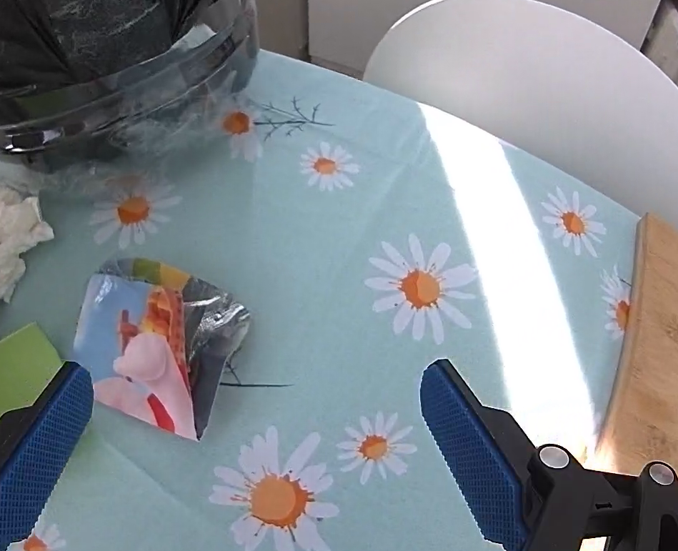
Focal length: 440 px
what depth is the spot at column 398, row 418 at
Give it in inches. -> 8.3
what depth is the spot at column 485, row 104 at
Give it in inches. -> 13.7
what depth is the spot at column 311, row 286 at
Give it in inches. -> 9.5
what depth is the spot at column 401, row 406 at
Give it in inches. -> 8.4
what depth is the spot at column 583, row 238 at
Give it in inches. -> 10.7
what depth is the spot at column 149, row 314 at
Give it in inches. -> 7.5
